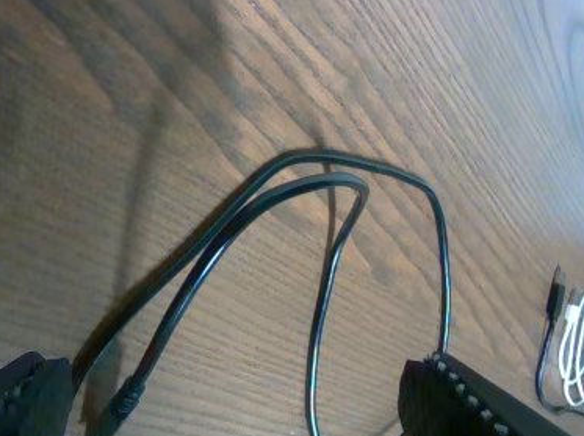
Per the wrist feed, pointing the jaws at the black plug seen at x=100, y=430 needs a move down.
Measured against the claw, the black plug seen at x=100, y=430 lies left.
Looking down the gripper's axis, the fingertips are behind the black plug seen at x=100, y=430 by 1.9 inches.
